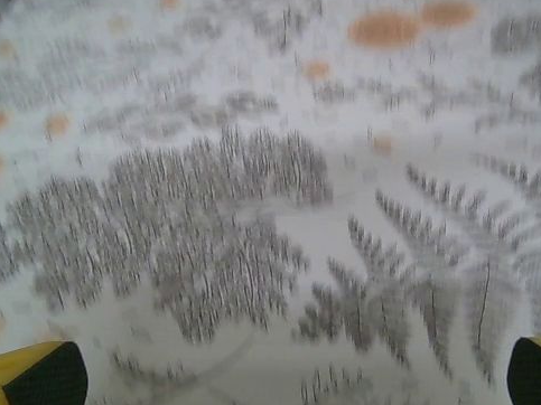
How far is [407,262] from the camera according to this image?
163mm

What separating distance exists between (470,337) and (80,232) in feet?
0.536

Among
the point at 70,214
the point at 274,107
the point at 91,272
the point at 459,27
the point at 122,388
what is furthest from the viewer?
the point at 459,27

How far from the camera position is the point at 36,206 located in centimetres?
20.9

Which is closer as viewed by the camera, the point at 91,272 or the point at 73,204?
the point at 91,272

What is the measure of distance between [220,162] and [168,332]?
0.083 meters

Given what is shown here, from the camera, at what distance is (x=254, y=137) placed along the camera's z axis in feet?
0.708

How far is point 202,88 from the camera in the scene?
0.245 metres

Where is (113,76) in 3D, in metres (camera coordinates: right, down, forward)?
(-0.094, -0.076, 0.265)

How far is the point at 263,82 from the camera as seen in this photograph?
0.241 metres

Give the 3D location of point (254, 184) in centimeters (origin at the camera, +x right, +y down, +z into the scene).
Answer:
(-0.7, -0.8, 19.7)

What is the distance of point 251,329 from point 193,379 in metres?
0.026

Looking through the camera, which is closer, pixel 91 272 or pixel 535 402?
pixel 535 402

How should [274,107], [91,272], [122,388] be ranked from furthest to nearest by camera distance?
[274,107], [91,272], [122,388]

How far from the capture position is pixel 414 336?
0.479 ft

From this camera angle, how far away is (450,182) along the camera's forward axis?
0.596 ft

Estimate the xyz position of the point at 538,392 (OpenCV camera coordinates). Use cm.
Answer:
(5.2, 3.7, 8.2)

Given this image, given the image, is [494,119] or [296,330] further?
[494,119]

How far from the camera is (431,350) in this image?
5.59 inches

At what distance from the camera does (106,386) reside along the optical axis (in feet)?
0.497

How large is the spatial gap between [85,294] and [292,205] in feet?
0.298

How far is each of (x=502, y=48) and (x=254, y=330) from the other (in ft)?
0.654

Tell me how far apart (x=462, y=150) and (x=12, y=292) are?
0.658 ft
